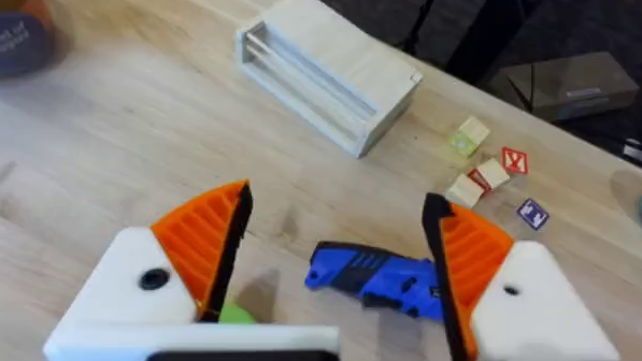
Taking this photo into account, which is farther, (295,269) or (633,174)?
(633,174)

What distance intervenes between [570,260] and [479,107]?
21.1 cm

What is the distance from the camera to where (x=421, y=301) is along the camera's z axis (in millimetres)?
336

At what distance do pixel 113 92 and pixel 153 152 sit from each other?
0.09 m

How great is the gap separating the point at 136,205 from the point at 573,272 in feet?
1.50

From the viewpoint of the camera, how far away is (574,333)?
0.11m

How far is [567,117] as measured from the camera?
175.5cm

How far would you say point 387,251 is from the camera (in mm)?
353

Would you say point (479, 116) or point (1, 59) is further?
point (479, 116)

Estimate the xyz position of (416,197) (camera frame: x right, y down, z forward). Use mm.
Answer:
(105, 18, 432)

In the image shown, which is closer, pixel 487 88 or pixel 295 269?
pixel 295 269

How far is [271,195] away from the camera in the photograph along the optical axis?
40.4 cm

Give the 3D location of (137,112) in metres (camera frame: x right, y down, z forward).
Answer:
(-0.195, -0.073, 0.421)

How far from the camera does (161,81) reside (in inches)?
17.46

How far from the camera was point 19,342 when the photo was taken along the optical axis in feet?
1.03

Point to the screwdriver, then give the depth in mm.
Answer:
(373, 278), 340 mm

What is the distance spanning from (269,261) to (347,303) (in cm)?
8.3

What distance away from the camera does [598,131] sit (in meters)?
1.78
